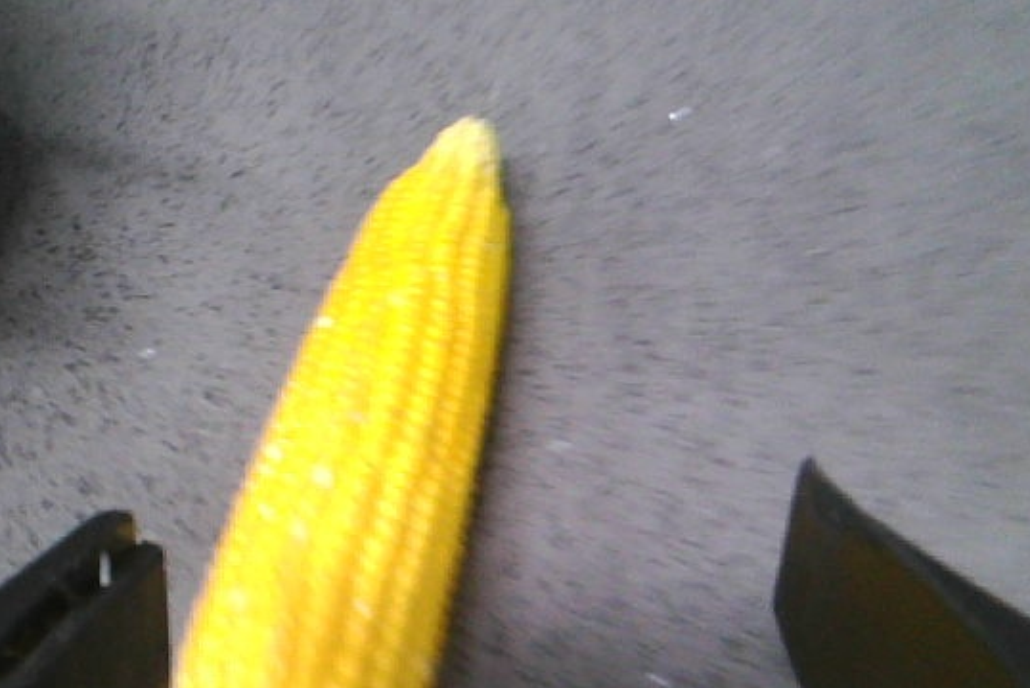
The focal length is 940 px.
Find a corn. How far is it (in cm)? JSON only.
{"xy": [307, 671], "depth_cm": 18.1}
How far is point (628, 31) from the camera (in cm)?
34.0
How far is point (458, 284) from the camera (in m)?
0.237
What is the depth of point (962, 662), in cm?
7.8
